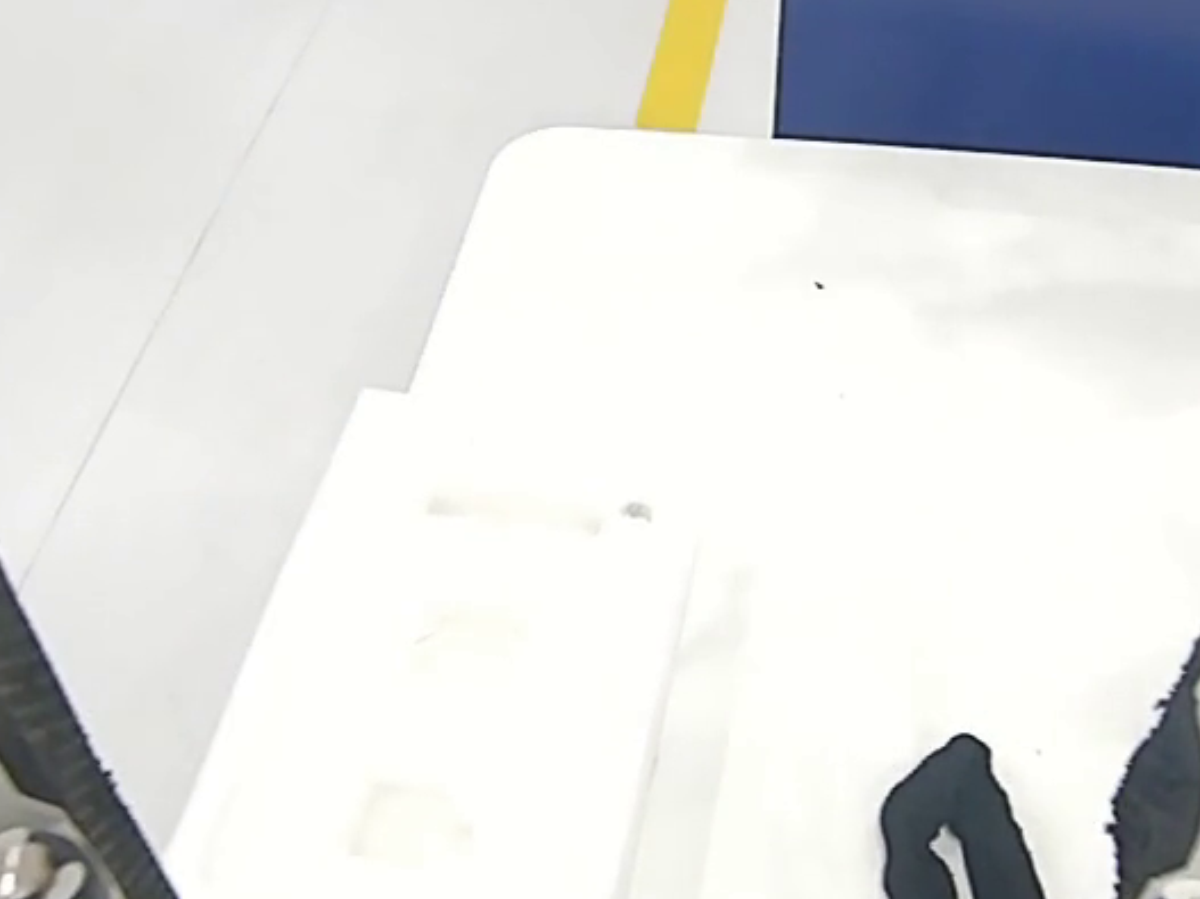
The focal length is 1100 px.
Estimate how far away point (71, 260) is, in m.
1.643
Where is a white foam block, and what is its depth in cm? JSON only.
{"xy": [424, 777], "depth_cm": 49.4}
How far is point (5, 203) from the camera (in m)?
1.727
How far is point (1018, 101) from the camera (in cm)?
76.1
